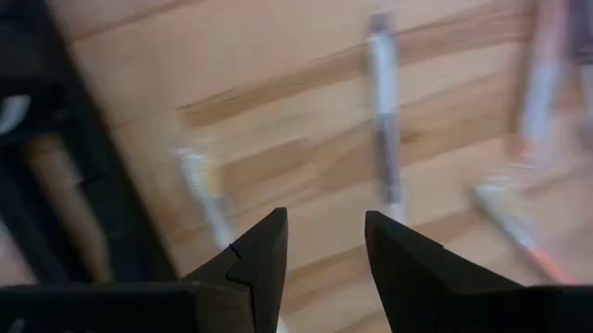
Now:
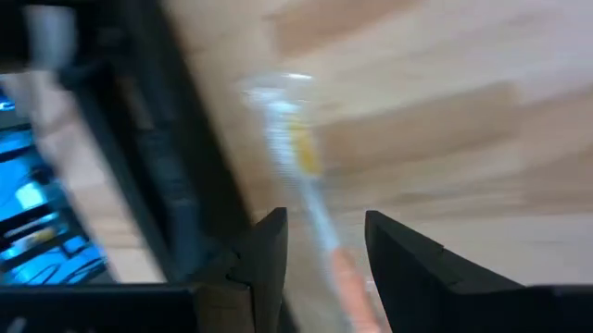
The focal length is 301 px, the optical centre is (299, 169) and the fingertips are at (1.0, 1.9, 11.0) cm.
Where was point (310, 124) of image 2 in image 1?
[211, 167]
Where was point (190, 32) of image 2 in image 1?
[110, 114]
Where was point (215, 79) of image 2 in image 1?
[134, 144]
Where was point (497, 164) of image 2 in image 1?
[304, 175]
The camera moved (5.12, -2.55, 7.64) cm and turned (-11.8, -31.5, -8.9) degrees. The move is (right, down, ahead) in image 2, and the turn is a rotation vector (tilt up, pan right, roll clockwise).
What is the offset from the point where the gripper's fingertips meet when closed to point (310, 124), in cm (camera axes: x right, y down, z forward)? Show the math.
Match in image 1: (211, 167)
Lens distortion: small
Corrected for the turn = (211, 167) rotated by (11.8, 31.5, 8.9) degrees = (387, 102)
Parallax in x = 387 - 310 = 77 px
Pixels from centre = 387 - 299 = 88 px
Depth = (focal length × move right - pixels from centre × move ahead) / parallax = (301 × 5.12 - 88 × 7.64) / 77 = (1541.12 - 672.32) / 77 = 868.8 / 77 = 11.3 cm
Right of the camera = (x - centre x) × depth / focal length = (310 - 299) × 11.3 / 301 = 0.4 cm
Down from the camera = (y - centre y) × depth / focal length = (124 - 169) × 11.3 / 301 = -1.7 cm
Offset = (right, down, depth) - fingertips = (0.4, -1.7, 11.3) - (1.0, 1.9, 11.0) = (-0.6, -3.6, 0.3) cm
Would the fingertips close on that exact spot? no
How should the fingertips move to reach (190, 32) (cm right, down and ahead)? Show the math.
Match in image 1: (110, 114)
Lens distortion: small
Corrected for the turn = (110, 114) rotated by (11.8, 31.5, 8.9) degrees = (305, 45)
Parallax in x = 305 - 190 = 115 px
Pixels from centre = 305 - 299 = 6 px
Depth = (focal length × move right - pixels from centre × move ahead) / parallax = (301 × 5.12 - 6 × 7.64) / 115 = (1541.12 - 45.84) / 115 = 1495.28 / 115 = 13.0 cm
Right of the camera = (x - centre x) × depth / focal length = (190 - 299) × 13.0 / 301 = -4.7 cm
Down from the camera = (y - centre y) × depth / focal length = (32 - 169) × 13.0 / 301 = -5.9 cm
Offset = (right, down, depth) - fingertips = (-4.7, -5.9, 13.0) - (1.0, 1.9, 11.0) = (-5.7, -7.8, 2.0) cm
Would the fingertips close on that exact spot? no
